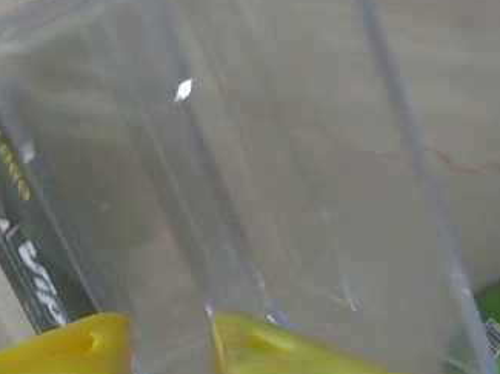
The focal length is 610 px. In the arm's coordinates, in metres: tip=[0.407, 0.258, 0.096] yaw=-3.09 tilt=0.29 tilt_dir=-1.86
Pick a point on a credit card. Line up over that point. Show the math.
Credit card: pixel (20, 220)
Going straight down, the gripper lands at: (142, 193)
Offset right in the image ≈ -0.033 m
Offset up in the image ≈ -0.007 m
Image right, in the arm's axes = (cos(yaw), sin(yaw)) = (cos(-3.09), sin(-3.09)) = (-0.999, -0.052)
Image up, in the arm's axes = (-sin(yaw), cos(yaw)) = (0.052, -0.999)
Move = offset right · image right + offset up · image up = -0.033 · (-0.999, -0.052) + (-0.007) · (0.052, -0.999) = (0.033, 0.009) m
Target = tip + move = (0.407, 0.258) + (0.033, 0.009) = (0.440, 0.267) m
Distance to move = √(0.033² + 0.009²) = 0.034 m
Lined up before the move (within 0.02 m)? 0.034 ≥ 0.02, so no
